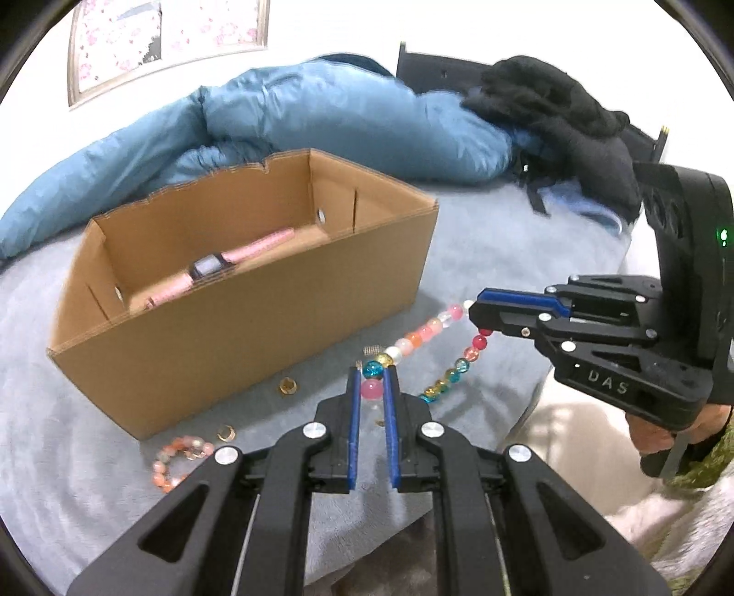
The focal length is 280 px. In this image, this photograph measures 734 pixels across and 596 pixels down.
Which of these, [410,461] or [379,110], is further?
[379,110]

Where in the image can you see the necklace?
[424,330]

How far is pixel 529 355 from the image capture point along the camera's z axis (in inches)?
9.98

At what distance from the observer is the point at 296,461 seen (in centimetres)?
6.4

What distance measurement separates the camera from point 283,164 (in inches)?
12.62

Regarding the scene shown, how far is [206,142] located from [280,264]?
658mm

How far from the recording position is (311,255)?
0.539 ft

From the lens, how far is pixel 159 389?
0.144 meters

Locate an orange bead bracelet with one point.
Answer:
(176, 458)

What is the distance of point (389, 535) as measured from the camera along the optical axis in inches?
5.59

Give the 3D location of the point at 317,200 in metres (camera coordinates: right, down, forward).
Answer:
(-0.070, -0.151, 0.369)

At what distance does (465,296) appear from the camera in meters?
0.316

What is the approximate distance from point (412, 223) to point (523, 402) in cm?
18.8

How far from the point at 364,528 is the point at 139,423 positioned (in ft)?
0.579

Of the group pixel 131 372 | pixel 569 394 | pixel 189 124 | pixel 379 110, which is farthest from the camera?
pixel 189 124

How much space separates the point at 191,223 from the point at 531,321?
35.9cm

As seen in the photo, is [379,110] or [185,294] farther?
[379,110]

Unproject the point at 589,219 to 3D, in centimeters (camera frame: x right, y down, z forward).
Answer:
(65.5, -26.3, 60.9)

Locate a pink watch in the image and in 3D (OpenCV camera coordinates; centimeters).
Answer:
[208,265], at (-18.7, -5.0, 29.3)

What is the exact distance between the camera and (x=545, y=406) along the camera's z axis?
25.0 centimetres

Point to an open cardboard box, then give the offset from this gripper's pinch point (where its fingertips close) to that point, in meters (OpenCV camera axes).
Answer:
(242, 330), offset (-0.078, -0.021, 0.035)
